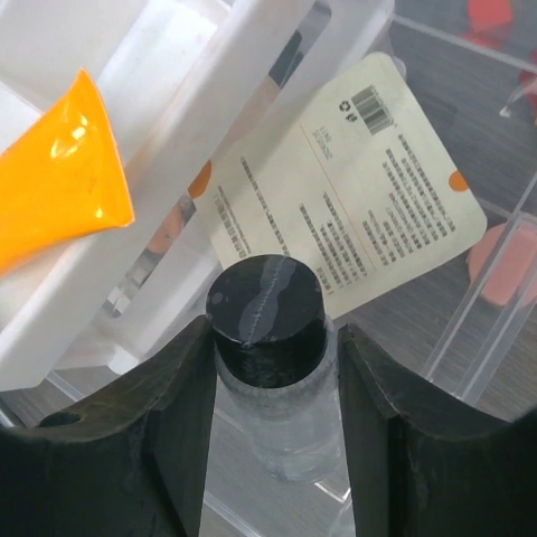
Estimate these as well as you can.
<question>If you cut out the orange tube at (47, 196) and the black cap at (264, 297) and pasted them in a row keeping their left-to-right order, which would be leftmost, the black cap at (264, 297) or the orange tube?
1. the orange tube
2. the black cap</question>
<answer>1</answer>
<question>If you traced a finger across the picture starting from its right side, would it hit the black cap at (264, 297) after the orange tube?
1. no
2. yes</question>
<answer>1</answer>
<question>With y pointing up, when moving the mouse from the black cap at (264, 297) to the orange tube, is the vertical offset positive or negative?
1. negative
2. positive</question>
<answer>2</answer>
